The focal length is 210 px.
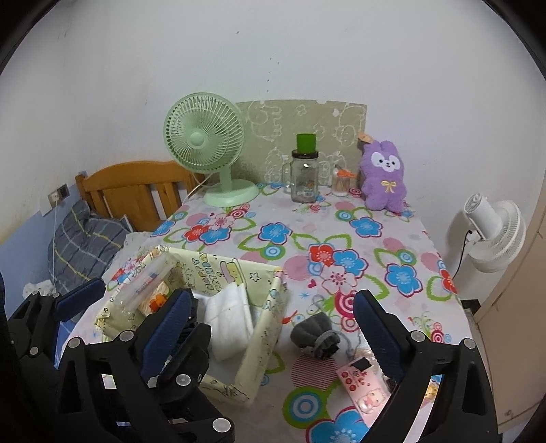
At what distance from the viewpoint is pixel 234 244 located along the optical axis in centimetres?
44.6

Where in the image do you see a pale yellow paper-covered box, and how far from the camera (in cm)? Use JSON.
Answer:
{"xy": [270, 327], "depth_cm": 19.6}

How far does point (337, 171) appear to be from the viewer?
0.575 meters

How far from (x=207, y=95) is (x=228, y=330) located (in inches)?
18.25

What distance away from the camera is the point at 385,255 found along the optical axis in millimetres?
383

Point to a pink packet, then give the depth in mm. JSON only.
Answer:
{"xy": [363, 387], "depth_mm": 182}

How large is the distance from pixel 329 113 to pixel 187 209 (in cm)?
51.6

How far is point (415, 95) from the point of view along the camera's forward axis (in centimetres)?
42.8

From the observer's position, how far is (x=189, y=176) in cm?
71.6

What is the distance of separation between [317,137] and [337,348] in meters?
0.581

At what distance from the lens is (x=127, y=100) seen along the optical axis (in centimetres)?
59.1

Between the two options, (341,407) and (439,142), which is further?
(439,142)

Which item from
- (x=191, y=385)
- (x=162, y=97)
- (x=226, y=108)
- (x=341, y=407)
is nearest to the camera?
(x=191, y=385)

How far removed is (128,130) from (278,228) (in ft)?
2.612

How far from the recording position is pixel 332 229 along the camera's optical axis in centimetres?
46.7

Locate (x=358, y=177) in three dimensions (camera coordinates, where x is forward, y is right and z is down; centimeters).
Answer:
(63.7, 28.8, -18.6)

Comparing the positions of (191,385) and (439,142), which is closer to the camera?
(191,385)

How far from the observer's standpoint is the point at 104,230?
2.571 feet

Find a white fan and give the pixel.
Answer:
(491, 235)

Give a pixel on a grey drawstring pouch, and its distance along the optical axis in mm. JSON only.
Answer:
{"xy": [316, 336], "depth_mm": 230}

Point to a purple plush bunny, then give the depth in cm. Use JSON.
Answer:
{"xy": [384, 177], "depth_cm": 49.9}

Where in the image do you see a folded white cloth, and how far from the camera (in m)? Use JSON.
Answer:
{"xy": [229, 320], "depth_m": 0.225}

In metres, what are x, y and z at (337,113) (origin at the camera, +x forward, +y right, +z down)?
(0.539, 0.200, -0.362)
